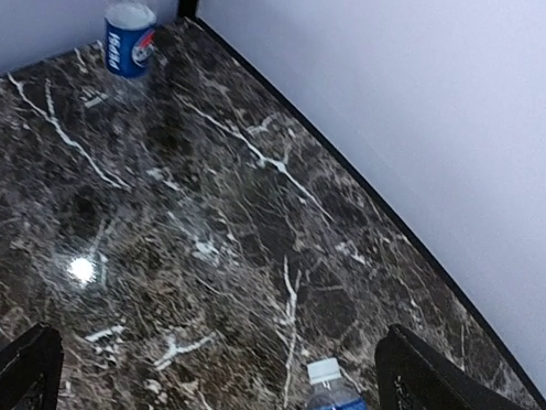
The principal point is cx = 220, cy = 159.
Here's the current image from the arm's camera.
What is the vector from the point where the gripper's fingertips close together to the bottle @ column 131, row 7? Camera axes: x right, y down, z forward. Unit: cm.
(-10.1, -22.5, 30.5)
